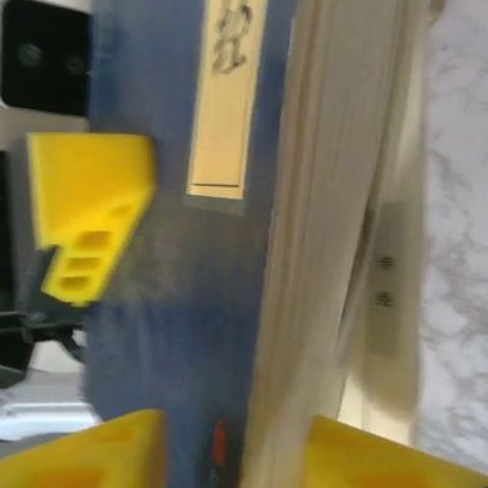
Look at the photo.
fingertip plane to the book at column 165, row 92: 6 cm.
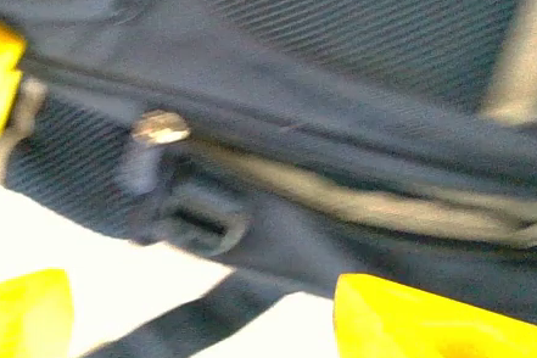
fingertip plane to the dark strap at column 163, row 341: 9 cm.
